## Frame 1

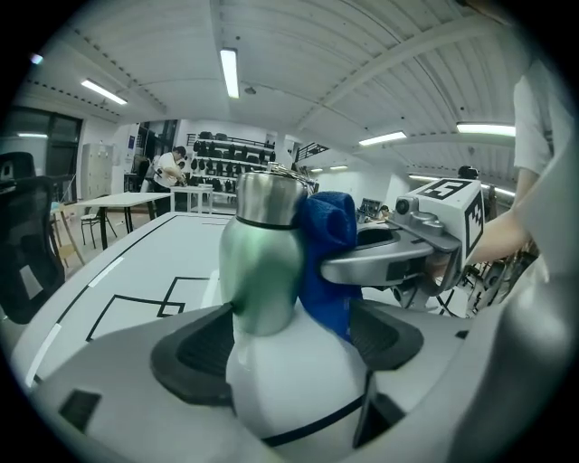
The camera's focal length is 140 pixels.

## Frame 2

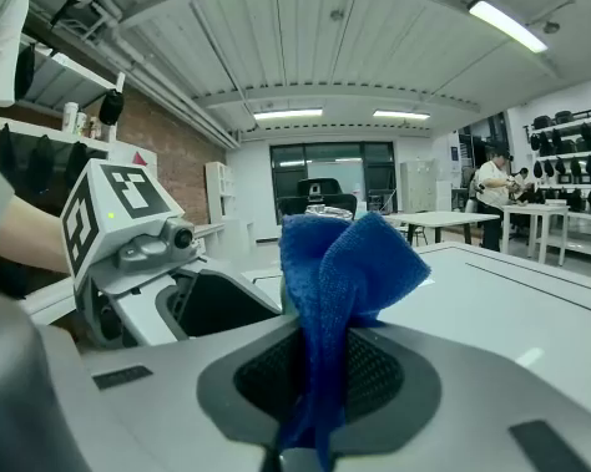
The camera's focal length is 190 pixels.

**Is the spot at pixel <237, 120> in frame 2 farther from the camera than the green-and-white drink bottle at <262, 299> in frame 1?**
Yes

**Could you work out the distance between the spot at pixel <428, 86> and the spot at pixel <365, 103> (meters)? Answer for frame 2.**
1.22 metres

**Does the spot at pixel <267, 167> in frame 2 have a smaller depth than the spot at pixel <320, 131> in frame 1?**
No

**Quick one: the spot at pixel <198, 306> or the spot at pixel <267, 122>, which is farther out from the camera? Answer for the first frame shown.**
The spot at pixel <267, 122>

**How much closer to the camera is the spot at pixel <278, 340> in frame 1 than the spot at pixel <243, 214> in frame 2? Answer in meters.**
4.59 metres

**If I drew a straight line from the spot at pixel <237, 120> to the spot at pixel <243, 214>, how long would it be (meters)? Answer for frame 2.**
2.21 metres

